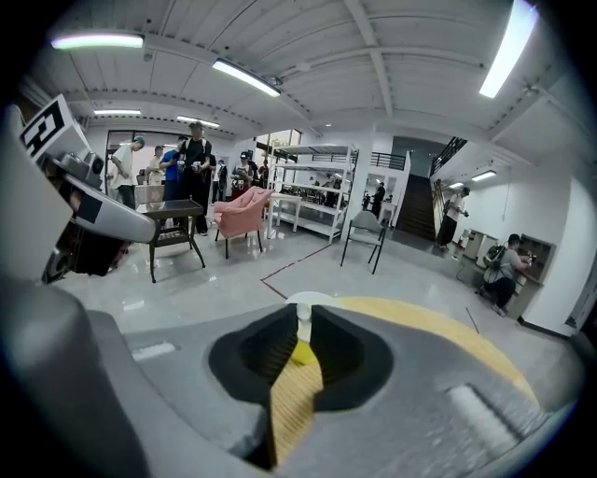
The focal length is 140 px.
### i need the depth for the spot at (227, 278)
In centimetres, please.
136.9cm.

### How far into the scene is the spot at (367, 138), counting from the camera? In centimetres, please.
249.4cm.

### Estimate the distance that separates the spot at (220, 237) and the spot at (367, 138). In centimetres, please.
349.2cm.

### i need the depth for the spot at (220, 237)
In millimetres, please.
2280mm.

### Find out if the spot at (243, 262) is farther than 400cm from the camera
No.

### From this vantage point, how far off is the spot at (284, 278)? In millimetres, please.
1535mm.

